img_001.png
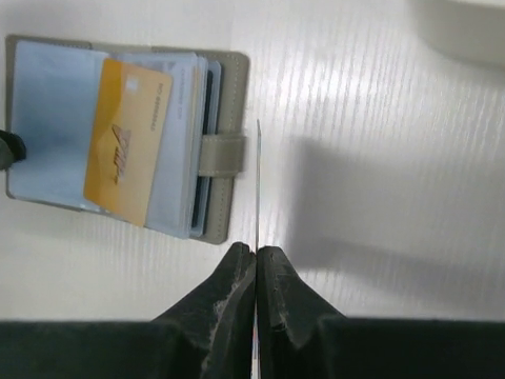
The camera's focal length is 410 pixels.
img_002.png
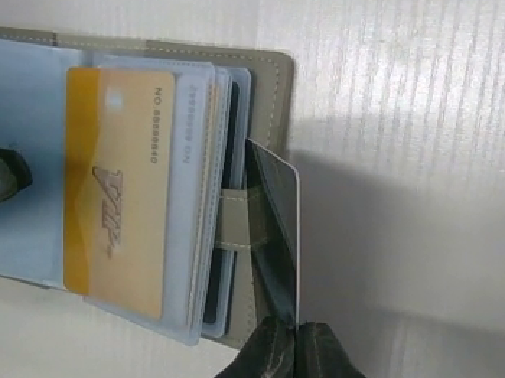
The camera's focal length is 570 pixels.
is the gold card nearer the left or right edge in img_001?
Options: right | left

left

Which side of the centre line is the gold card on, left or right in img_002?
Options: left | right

left

